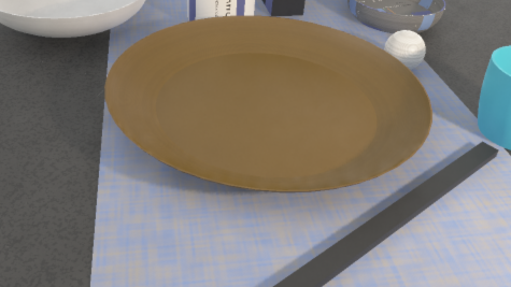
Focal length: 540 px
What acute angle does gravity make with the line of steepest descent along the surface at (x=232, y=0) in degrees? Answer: ~0 deg
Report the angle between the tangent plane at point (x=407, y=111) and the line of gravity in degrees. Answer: ~61 deg
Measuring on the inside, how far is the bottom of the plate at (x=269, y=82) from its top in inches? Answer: ~0.9 in
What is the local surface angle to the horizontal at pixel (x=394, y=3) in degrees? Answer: ~1 deg
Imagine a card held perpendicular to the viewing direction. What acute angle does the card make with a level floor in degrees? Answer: ~53 deg
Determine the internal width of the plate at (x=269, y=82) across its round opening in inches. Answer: ~10.6 in
